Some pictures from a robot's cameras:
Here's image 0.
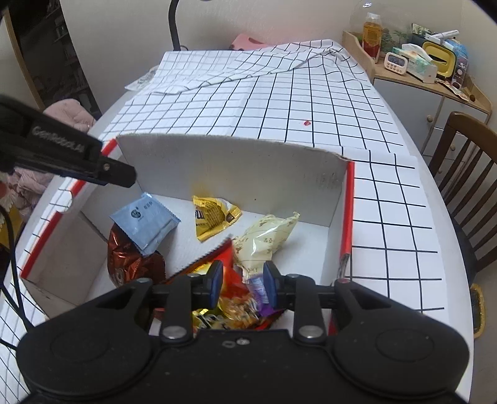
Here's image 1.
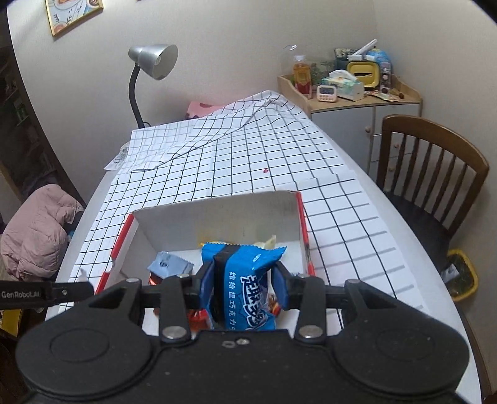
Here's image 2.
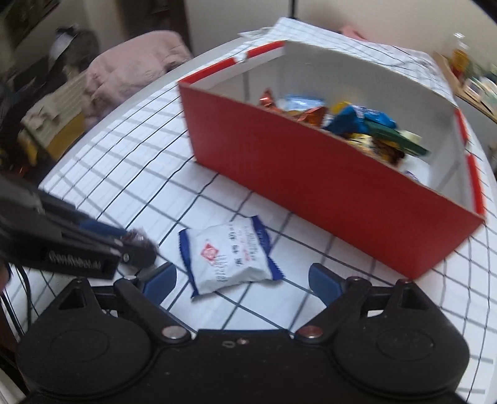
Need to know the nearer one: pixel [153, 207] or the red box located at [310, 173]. red box located at [310, 173]
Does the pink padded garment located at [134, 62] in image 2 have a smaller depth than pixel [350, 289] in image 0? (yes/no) No
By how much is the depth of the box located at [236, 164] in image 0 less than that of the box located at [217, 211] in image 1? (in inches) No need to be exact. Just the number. 5
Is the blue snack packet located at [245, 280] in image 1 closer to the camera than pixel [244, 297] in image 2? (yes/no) Yes
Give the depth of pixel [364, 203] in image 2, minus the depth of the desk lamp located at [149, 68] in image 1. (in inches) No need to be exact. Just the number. -18
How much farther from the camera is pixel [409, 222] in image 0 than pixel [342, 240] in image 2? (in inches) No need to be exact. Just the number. 2
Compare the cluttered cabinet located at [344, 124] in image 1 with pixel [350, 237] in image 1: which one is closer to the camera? pixel [350, 237] in image 1
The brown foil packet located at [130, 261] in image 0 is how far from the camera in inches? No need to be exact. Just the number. 8
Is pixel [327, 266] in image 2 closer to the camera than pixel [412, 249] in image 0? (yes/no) Yes
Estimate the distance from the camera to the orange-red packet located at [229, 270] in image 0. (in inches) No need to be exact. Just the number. 8
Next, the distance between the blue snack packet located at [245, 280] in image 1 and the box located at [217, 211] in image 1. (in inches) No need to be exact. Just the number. 10
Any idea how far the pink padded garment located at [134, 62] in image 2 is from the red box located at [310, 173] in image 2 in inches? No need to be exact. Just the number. 41
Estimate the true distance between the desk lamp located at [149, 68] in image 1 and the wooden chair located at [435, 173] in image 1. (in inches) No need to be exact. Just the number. 43
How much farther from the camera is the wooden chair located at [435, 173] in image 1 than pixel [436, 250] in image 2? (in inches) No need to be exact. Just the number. 20
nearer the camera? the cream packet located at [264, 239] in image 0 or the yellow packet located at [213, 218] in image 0 cream packet
